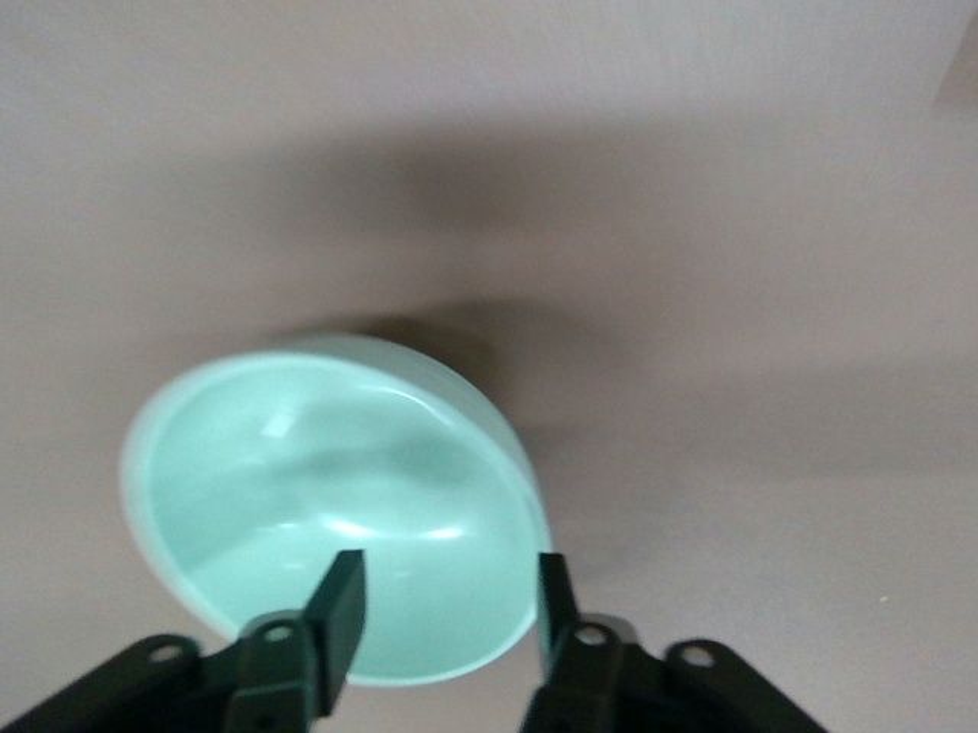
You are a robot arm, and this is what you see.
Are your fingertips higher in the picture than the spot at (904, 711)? yes
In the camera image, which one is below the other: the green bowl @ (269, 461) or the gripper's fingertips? the gripper's fingertips
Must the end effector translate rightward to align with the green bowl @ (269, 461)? no
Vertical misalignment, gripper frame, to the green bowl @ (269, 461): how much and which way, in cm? up by 2 centimeters
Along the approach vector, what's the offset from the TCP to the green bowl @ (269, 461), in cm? 6 centimeters
